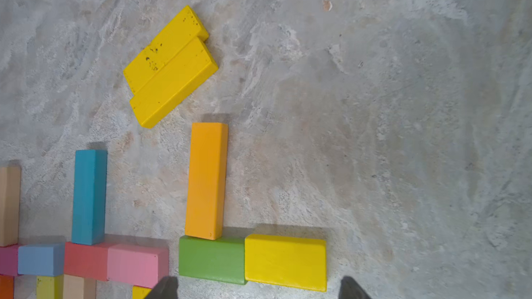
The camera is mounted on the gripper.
- what's the in-plane offset to the small yellow block located at (192, 66) from the tool tip's line
- 2.3in to the left, then 2.1in up
- How far do I need to slide sideways to line up with the orange block located at (209, 133)?
- 1.6in to the left
- how much to nudge the hand left or right for the crosswise green block located at (209, 259)
- 1.5in to the left
